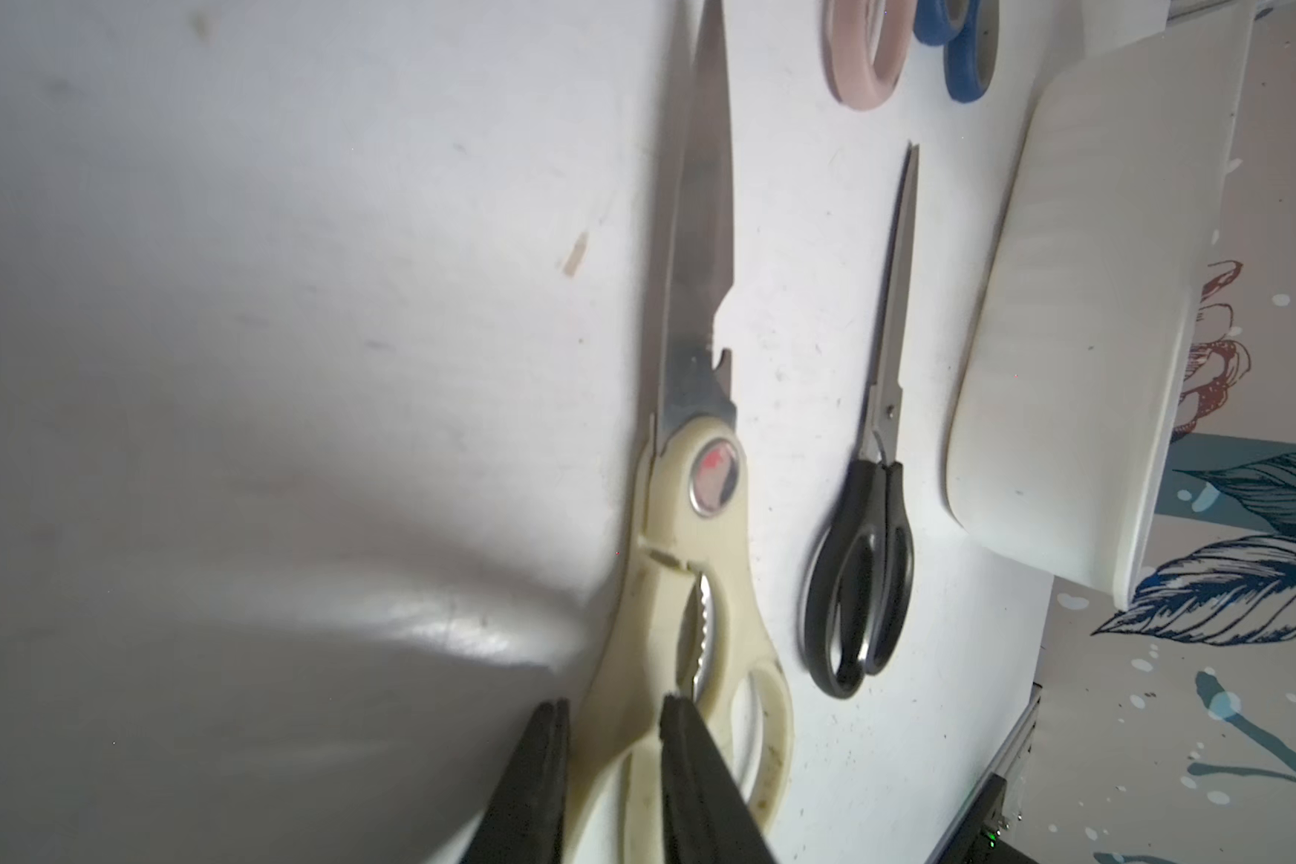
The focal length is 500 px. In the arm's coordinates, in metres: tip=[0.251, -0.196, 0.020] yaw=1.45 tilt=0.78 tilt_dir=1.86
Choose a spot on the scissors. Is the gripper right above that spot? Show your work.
Scissors: pixel (860, 580)
Spot straight below the gripper: (613, 715)
Offset right in the image ≈ 0.110 m
Offset up in the image ≈ -0.010 m, ignoring height (the point only appears above the landing spot because of the viewpoint)
Image right, in the arm's axes = (cos(yaw), sin(yaw)) = (cos(1.45), sin(1.45)) = (0.121, 0.993)
Image up, in the arm's axes = (-sin(yaw), cos(yaw)) = (-0.993, 0.121)
Move = offset right × image right + offset up × image up = 0.110 × (0.121, 0.993) + (-0.010) × (-0.993, 0.121) = (0.023, 0.108) m
Goal = tip + move = (0.251, -0.196) + (0.023, 0.108) = (0.274, -0.088) m
Length of the move = √(0.023² + 0.108²) = 0.110 m
Lined up (within 0.02 m)? 0.110 ≥ 0.02, so no
